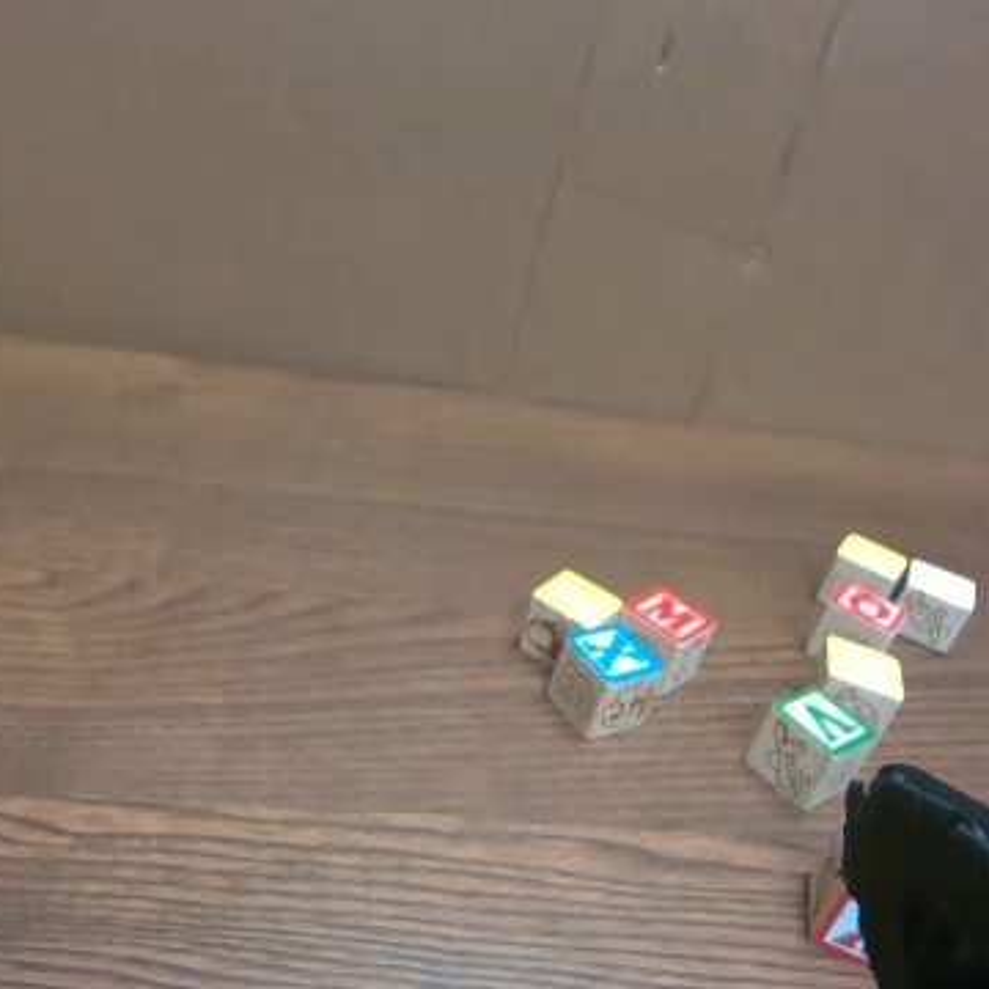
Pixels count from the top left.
Operator: what's the side-to-side gap from the fingers to the whitish block at pixel <940, 592>
Give it in centimetres. Round it. Tell me briefly.
Robot: Estimate: 28 cm to the right.
Operator: I need the approach-axis distance from the fingertips to the whitish block at pixel <940, 592>. Give it in centimetres. Round it. Tell me briefly.
Robot: Around 30 cm forward.
